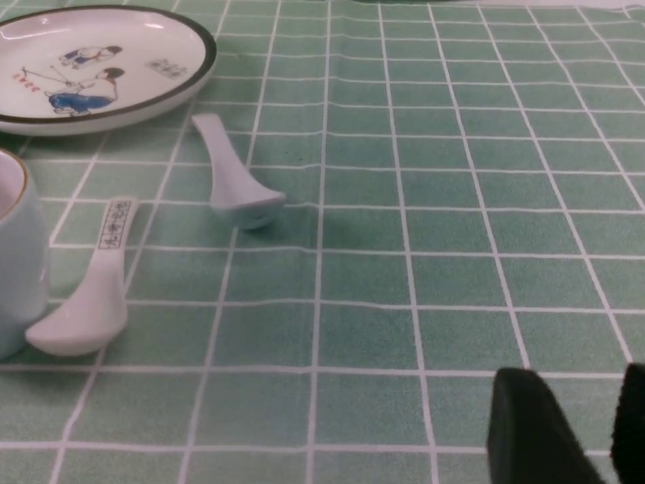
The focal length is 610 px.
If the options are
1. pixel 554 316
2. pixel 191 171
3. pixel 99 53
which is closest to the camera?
pixel 554 316

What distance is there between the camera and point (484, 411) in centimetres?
25.5

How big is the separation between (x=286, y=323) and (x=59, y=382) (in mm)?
101

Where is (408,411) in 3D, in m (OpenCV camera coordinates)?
(0.036, 0.072, 0.255)

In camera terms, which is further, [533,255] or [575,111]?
[575,111]

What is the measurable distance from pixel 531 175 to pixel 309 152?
0.144m

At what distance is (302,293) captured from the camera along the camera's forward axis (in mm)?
308

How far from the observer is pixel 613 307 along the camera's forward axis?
0.982ft

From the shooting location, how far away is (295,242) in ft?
1.103

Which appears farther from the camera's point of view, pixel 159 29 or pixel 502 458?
pixel 159 29

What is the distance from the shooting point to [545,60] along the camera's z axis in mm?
506

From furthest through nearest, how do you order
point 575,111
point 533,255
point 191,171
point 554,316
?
point 575,111 → point 191,171 → point 533,255 → point 554,316

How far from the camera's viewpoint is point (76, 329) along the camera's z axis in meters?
0.268

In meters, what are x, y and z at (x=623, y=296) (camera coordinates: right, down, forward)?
(0.154, 0.028, 0.305)

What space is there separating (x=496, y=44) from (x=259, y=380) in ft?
1.298

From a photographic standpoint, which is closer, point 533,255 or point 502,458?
point 502,458

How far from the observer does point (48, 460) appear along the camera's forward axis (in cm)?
24.1

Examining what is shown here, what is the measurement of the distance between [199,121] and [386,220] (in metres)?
0.144

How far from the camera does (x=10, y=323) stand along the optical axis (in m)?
0.263

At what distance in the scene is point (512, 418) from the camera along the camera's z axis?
8.8 centimetres

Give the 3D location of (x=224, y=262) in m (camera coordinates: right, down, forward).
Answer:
(-0.052, 0.011, 0.326)

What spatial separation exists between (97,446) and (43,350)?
0.047 meters

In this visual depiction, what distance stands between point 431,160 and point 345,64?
14.6 cm
